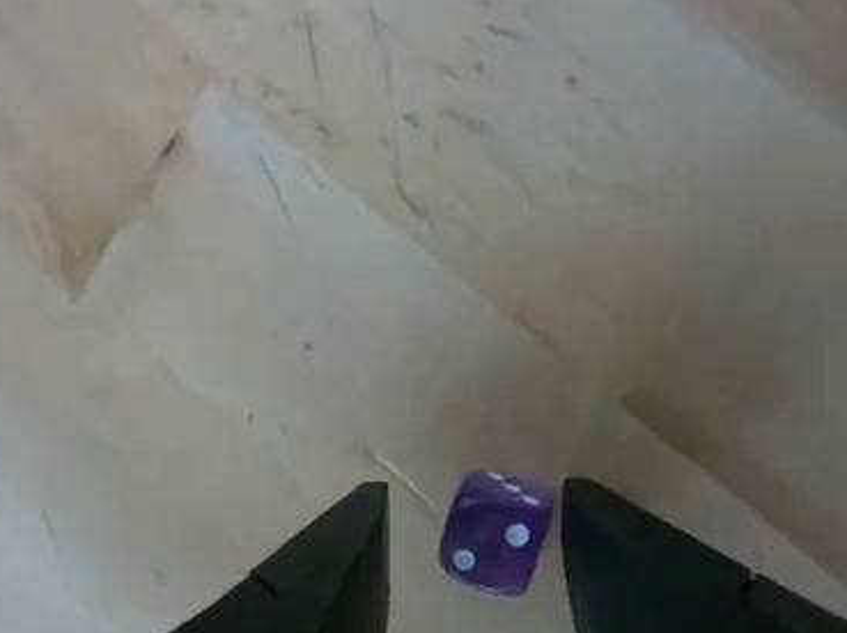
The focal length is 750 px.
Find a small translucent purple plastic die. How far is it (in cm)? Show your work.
Position in the image: (492, 530)
Edges: (477, 585), (513, 478)
Size in the image = sqrt((513 - 477)**2 + (585 - 478)**2) = 113 px
Physical size ~ 1.5 cm
Distance = focal length * physical size / size in the image = 750 * 1.5 / 113 = 10.0 cm
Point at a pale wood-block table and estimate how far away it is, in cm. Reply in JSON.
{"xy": [708, 232], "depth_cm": 9.3}
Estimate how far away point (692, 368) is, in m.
0.095
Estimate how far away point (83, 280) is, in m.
0.118
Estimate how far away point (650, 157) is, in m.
0.094
